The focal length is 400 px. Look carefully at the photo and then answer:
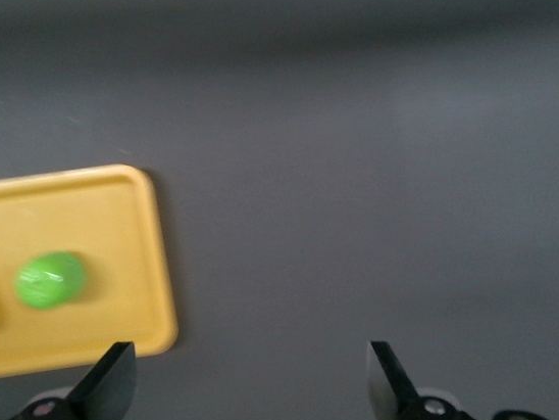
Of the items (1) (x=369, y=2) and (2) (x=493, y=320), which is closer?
(1) (x=369, y=2)

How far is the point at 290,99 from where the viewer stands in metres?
0.55

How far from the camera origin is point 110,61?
52.7cm

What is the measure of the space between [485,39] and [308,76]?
25.7 centimetres

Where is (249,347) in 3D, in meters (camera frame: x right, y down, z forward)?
(-0.044, 0.201, 0.573)

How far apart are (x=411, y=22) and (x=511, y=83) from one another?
6.66 inches

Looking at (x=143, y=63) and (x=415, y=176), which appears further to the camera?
(x=415, y=176)

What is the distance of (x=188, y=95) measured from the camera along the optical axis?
538 mm

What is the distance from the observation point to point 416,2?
0.55 meters

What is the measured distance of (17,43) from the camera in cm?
51.7

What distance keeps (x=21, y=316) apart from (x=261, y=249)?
355 millimetres

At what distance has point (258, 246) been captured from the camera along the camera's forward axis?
0.56 metres

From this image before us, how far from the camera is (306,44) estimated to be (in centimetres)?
54.5

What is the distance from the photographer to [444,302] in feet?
1.94

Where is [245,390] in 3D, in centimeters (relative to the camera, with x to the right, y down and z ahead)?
(-5.1, 26.7, 57.7)

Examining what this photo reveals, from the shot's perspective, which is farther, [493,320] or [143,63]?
[493,320]

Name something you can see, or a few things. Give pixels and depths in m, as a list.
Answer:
- tray (73, 189): 0.538 m
- apple (50, 279): 0.502 m

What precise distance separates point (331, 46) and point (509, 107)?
273 millimetres
